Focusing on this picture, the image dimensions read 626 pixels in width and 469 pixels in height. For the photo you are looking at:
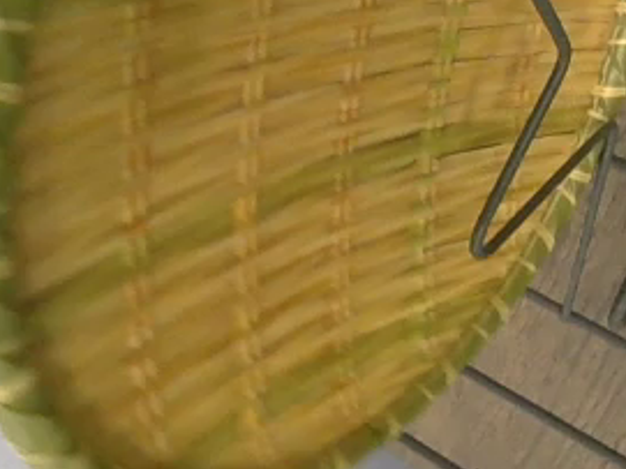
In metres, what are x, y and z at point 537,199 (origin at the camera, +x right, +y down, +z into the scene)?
(0.052, -0.008, 0.212)

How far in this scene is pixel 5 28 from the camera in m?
0.10

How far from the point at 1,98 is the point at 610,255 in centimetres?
21.8

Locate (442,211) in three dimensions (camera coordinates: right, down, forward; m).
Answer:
(0.029, -0.005, 0.202)

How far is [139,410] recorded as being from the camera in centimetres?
15.2

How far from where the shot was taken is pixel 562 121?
8.40 inches

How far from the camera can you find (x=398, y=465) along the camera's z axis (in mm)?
507

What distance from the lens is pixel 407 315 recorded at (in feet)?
0.67

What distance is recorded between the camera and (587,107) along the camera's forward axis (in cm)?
21.4

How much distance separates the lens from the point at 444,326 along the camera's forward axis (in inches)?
8.38

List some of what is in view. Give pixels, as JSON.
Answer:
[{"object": "yellow-orange woven plate", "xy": [285, 63]}]

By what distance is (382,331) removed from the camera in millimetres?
201
